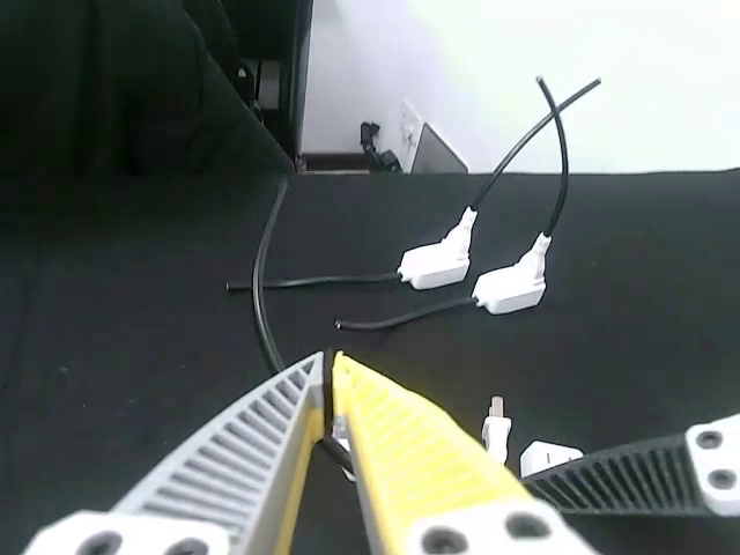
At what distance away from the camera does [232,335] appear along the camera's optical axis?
0.341 metres

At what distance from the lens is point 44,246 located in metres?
0.376

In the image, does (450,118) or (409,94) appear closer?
(450,118)

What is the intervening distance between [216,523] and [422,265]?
33.3 centimetres

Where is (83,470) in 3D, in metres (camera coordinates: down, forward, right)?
(0.099, 0.263, -0.136)

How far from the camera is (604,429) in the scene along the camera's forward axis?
0.329 metres

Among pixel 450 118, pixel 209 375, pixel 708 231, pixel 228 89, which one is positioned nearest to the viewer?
pixel 209 375

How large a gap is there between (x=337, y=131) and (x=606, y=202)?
1.039m

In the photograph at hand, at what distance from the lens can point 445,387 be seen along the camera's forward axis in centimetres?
33.6

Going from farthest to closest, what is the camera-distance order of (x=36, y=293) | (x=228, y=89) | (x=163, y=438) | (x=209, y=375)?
(x=228, y=89), (x=36, y=293), (x=209, y=375), (x=163, y=438)

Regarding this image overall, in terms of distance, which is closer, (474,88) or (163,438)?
(163,438)

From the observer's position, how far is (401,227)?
0.461 metres

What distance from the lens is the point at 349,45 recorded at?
1.377 meters

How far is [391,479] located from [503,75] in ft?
3.359

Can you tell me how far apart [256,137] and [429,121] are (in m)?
0.798

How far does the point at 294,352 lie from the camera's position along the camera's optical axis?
0.339 meters

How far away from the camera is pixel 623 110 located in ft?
2.561

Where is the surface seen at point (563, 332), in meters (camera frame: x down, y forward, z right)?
(0.045, 0.391, 0.153)

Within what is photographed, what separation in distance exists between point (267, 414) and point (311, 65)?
1.476 meters

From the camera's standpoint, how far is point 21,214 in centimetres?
39.8

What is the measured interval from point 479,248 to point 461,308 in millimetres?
83

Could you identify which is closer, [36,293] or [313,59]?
[36,293]

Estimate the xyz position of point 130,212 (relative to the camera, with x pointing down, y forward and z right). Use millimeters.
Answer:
(-47, 420, -181)
